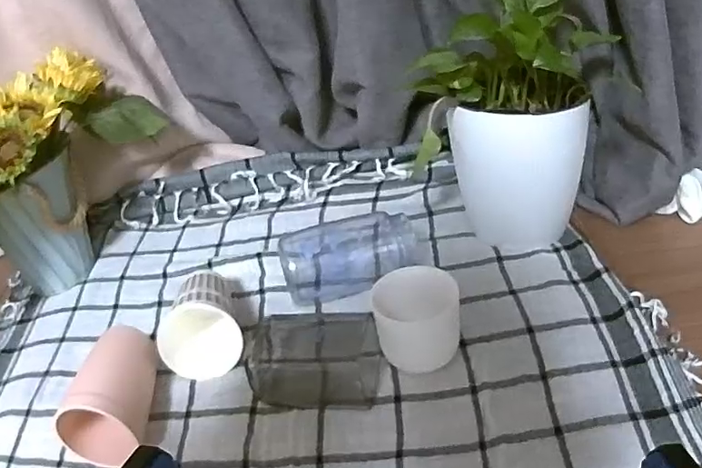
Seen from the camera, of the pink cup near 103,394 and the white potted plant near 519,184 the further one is the white potted plant.
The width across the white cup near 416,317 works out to 7 cm.
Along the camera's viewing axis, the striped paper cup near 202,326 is 45 cm out.
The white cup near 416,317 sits 42 cm from the camera.
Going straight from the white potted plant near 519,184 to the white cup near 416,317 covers 19 cm.
